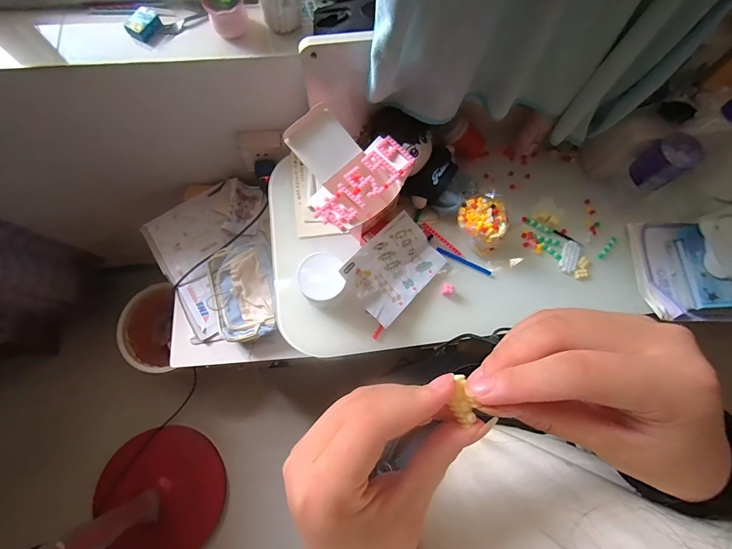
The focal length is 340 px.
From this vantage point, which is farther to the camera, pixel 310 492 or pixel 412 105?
pixel 412 105

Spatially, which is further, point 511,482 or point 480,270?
point 480,270

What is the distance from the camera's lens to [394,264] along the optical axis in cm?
57.2

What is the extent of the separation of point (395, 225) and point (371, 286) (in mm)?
113

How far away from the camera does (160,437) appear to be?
113.6 centimetres

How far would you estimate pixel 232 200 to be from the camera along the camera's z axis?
772 millimetres

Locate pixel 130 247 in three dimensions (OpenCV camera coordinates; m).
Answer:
(-0.808, -0.094, 1.165)

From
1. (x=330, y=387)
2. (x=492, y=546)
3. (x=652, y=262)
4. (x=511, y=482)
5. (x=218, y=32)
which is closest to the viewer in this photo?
(x=492, y=546)

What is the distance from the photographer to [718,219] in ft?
1.886

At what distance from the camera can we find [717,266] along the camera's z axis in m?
0.561

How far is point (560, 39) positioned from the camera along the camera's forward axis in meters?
0.464

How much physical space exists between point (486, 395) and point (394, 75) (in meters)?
0.472

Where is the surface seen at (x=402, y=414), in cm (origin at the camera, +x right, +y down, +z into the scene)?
(1.6, 6.1, 14.8)

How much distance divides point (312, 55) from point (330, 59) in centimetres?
15.4

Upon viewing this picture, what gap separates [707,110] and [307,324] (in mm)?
694

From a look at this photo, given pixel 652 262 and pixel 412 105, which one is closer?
pixel 412 105

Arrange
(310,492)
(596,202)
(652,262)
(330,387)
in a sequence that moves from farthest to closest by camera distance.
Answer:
(330,387) > (596,202) > (652,262) > (310,492)

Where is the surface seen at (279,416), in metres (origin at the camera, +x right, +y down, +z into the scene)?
(-0.311, 0.509, 1.224)

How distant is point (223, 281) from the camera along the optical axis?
0.732 meters

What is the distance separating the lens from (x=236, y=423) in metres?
1.206

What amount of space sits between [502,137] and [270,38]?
44.0 cm

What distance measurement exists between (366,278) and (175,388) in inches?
49.35

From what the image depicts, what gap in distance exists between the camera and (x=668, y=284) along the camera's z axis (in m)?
0.592
